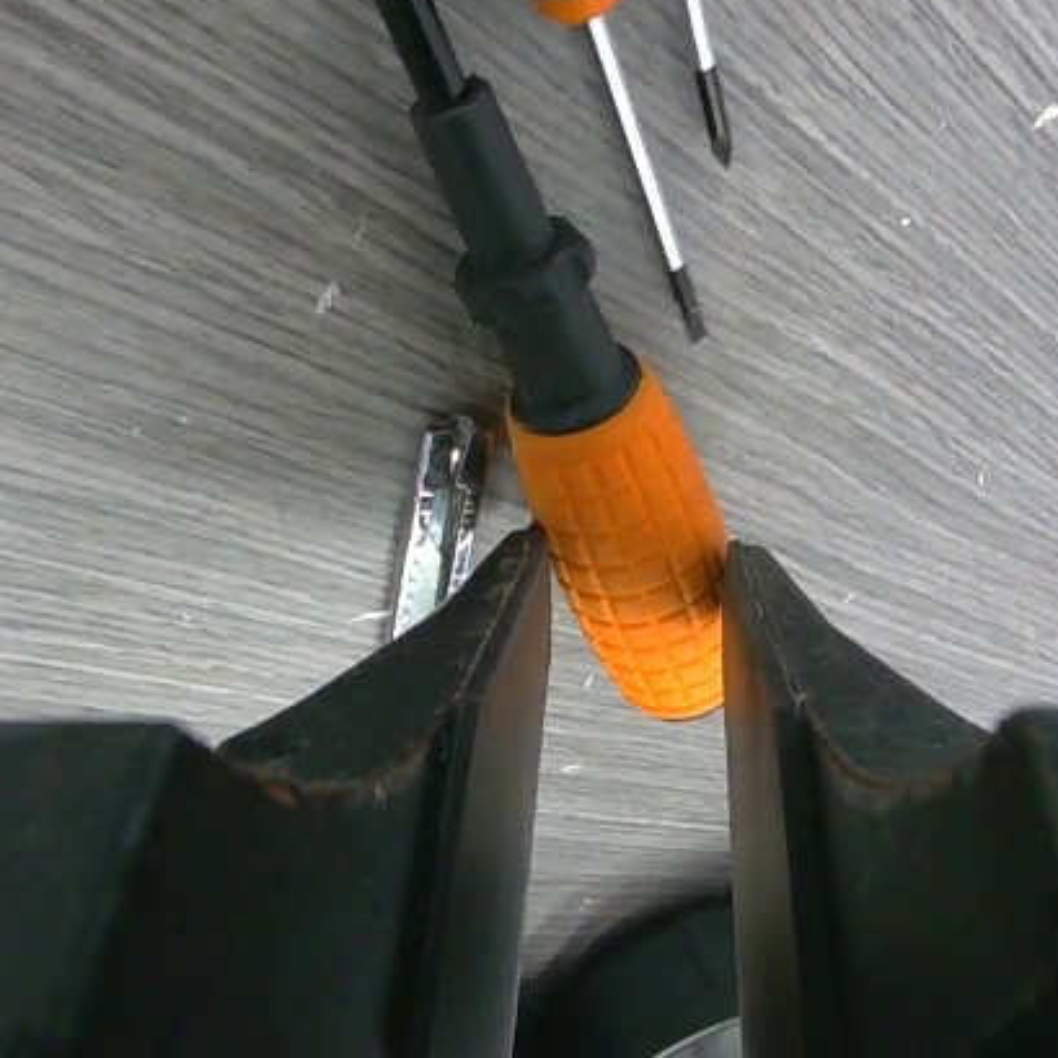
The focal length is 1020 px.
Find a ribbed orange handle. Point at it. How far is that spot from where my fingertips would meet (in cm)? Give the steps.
Where the fingertips would meet: pixel (627, 557), depth ~ 14.9 cm
Ribbed orange handle: pixel (622, 500), depth ~ 13.4 cm
Forward = object depth - fingertip depth = 13.4 - 14.9 = -1.5 cm
Right of the fingertips ~ 0.0 cm
Down from the fingertips ~ -0.9 cm
Distance = sqrt(forward**2 + right**2 + down**2) = sqrt((-1.5)**2 + 0.0**2 + (-0.9)**2) = 1.7 cm
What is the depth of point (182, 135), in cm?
10.7
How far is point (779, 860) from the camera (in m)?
0.071
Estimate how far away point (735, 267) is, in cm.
14.8
